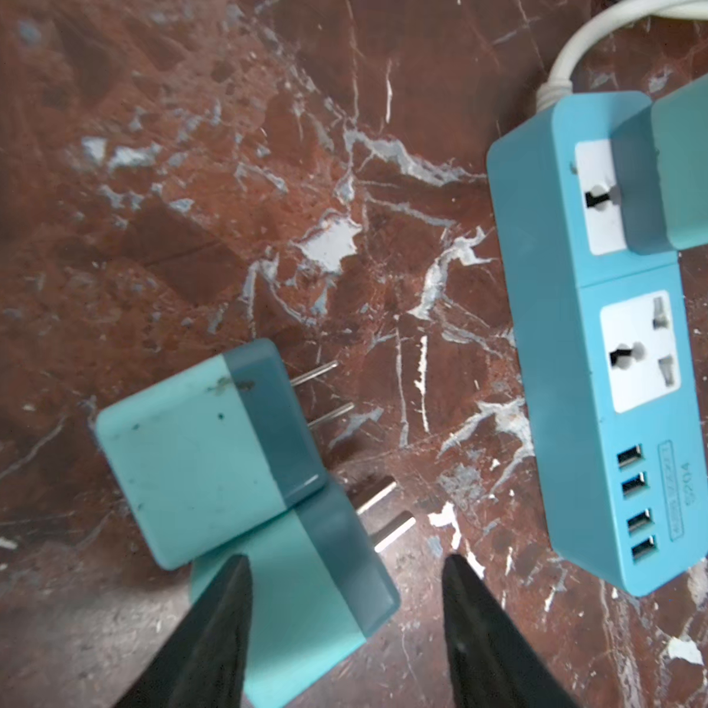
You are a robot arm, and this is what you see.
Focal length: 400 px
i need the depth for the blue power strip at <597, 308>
Maybe 13.0 cm.
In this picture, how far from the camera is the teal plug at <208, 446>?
I'd estimate 9.5 cm.
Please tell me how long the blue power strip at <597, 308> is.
Around 15.8 cm long.
